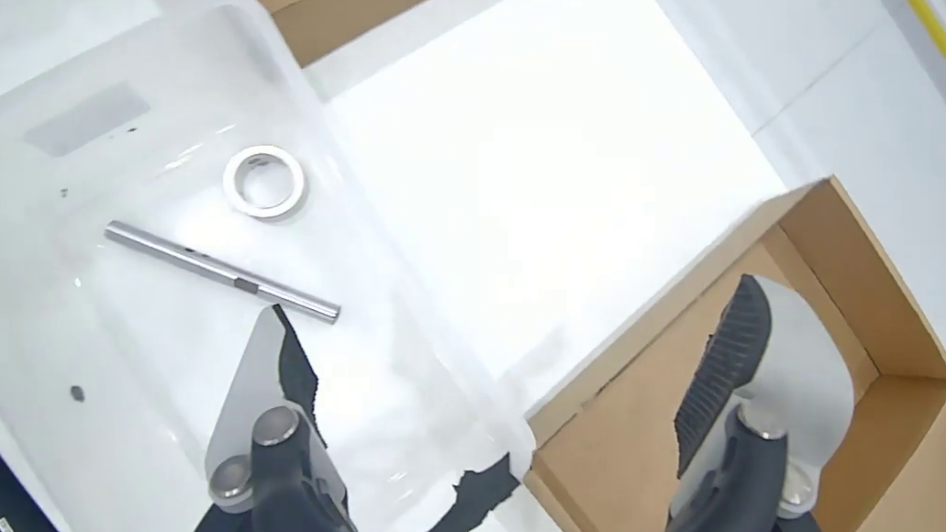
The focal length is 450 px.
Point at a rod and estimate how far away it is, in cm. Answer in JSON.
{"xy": [223, 271], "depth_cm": 28.4}
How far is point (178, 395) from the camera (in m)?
0.273
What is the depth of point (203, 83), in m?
0.253
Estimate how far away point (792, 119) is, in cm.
117.4
